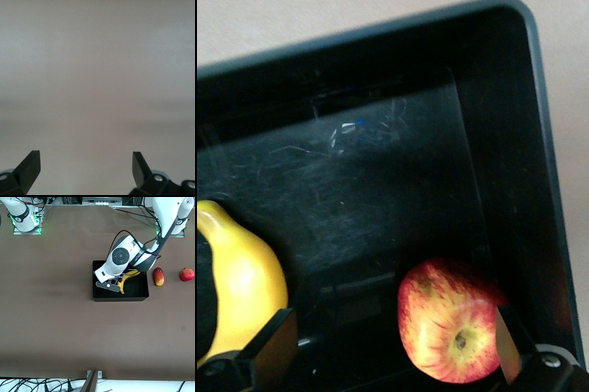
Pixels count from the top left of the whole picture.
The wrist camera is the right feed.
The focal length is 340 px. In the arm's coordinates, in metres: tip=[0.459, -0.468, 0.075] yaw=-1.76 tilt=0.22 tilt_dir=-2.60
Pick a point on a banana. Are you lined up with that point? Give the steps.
Banana: pixel (236, 289)
Going straight down, the gripper lands at: (388, 247)
Gap right in the picture ≈ -0.092 m
Gap up in the picture ≈ -0.004 m
Picture right, in the arm's axes = (cos(yaw), sin(yaw)) = (cos(-1.76), sin(-1.76)) = (-0.188, -0.982)
Picture up, in the arm's axes = (-sin(yaw), cos(yaw)) = (0.982, -0.188)
Move = gap right × picture right + gap up × picture up = -0.092 × (-0.188, -0.982) + (-0.004) × (0.982, -0.188) = (0.013, 0.091) m
Goal = tip + move = (0.459, -0.468) + (0.013, 0.091) = (0.472, -0.377) m
Length of the move = √(0.013² + 0.091²) = 0.092 m
Lined up (within 0.02 m)? 0.092 ≥ 0.02, so no
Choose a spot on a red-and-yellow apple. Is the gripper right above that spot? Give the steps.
Red-and-yellow apple: pixel (451, 329)
Going straight down, the gripper lands at: (388, 247)
Gap right in the picture ≈ 0.030 m
Gap up in the picture ≈ -0.023 m
Picture right, in the arm's axes = (cos(yaw), sin(yaw)) = (cos(-1.76), sin(-1.76)) = (-0.188, -0.982)
Picture up, in the arm's axes = (-sin(yaw), cos(yaw)) = (0.982, -0.188)
Move = gap right × picture right + gap up × picture up = 0.030 × (-0.188, -0.982) + (-0.023) × (0.982, -0.188) = (-0.028, -0.025) m
Goal = tip + move = (0.459, -0.468) + (-0.028, -0.025) = (0.431, -0.493) m
Length of the move = √((-0.028)² + (-0.025)²) = 0.038 m
Lined up (within 0.02 m)? 0.038 ≥ 0.02, so no
